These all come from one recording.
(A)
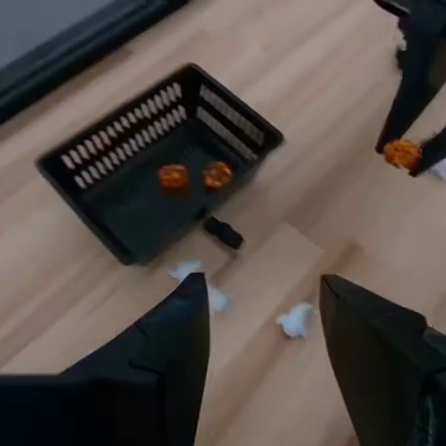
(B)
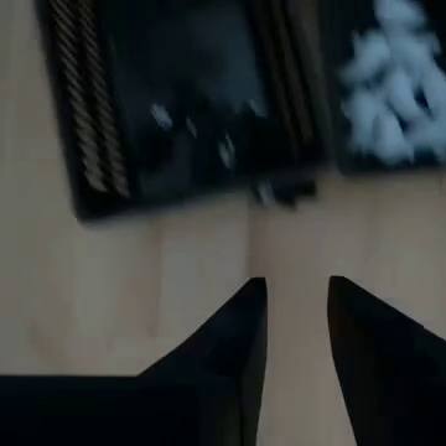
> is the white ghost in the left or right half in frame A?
Right.
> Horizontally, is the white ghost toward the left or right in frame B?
Right.
